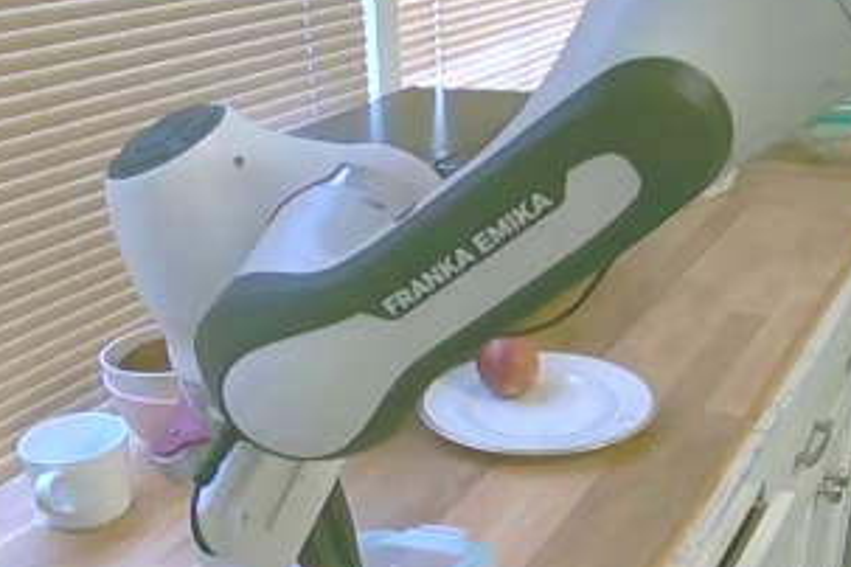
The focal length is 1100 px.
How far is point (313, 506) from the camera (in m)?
0.685
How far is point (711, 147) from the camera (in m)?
0.400
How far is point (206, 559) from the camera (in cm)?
62.7
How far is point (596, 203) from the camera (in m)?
0.414
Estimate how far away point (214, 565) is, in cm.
62.7
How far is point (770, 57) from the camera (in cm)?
39.6
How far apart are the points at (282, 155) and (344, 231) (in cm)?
6.6
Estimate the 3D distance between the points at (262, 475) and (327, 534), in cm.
10.7
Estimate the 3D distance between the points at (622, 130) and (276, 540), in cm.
33.9
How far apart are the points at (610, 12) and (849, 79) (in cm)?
9.3
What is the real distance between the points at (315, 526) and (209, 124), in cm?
27.0
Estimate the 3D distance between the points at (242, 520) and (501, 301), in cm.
23.3
